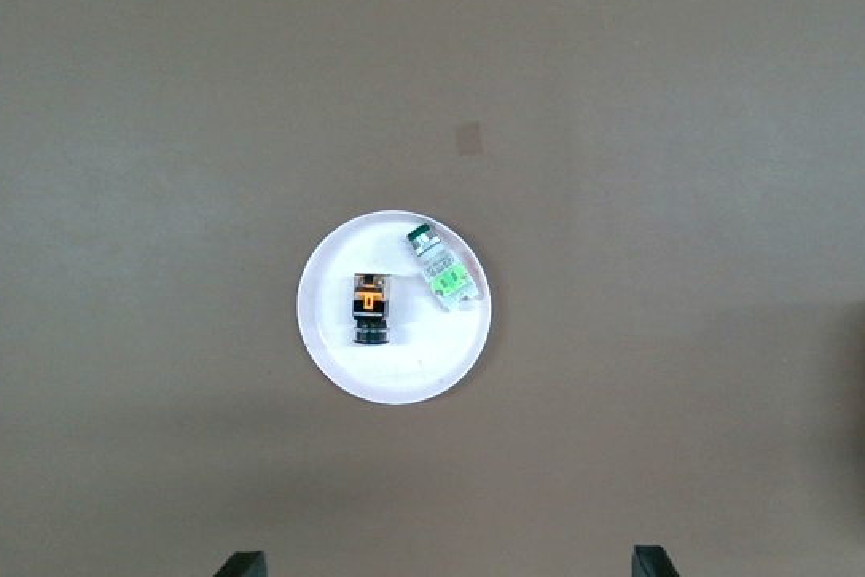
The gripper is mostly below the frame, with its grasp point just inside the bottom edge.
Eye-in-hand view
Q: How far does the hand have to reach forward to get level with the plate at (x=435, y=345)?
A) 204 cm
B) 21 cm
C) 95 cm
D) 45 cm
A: D)
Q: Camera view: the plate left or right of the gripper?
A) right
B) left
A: B)
